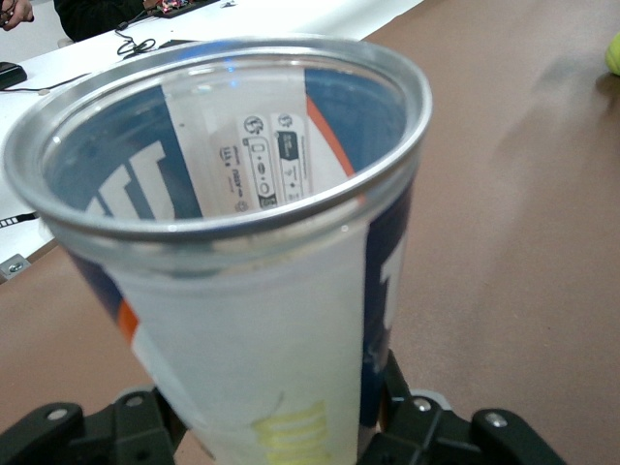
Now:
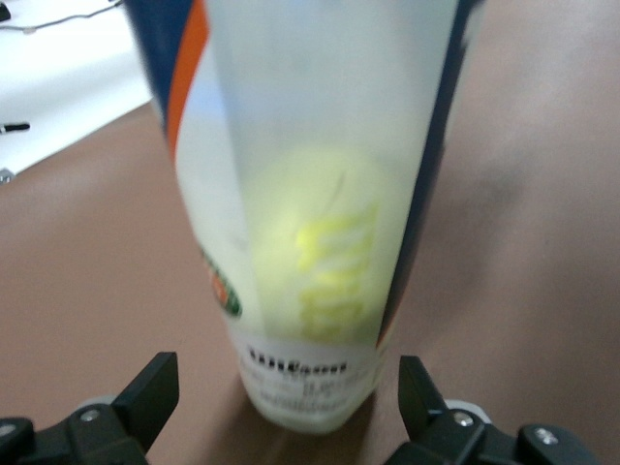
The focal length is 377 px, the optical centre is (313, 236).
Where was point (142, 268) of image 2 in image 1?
hidden
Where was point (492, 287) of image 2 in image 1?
[492, 382]
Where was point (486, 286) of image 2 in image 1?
[486, 381]
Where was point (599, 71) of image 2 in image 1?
[599, 118]
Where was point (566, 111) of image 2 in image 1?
[566, 168]
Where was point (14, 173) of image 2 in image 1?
[25, 260]
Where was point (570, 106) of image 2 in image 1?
[570, 160]
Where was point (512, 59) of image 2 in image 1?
[511, 107]
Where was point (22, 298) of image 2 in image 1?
[32, 405]
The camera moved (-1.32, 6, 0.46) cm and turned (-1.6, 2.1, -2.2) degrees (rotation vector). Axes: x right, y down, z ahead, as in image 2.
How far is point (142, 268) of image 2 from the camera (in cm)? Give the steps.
In image 1: hidden, so can't triangulate
Estimated depth: about 26.3 cm
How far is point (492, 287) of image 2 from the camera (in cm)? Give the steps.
In image 1: (492, 382)
Lens distortion: small
Without the rotation = (492, 382) rotated by (1.6, -2.1, 2.2) degrees = (468, 374)
Disparity in y = 374 - 287 = 87 px
Pixels from centre = 374 - 236 = 138 px
Depth = (focal length * move down - pixels from centre * move ahead) / disparity = (377 * 6 - 138 * 0.46) / 87 = (2262 - 63.48) / 87 = 2198.52 / 87 = 25.3 cm
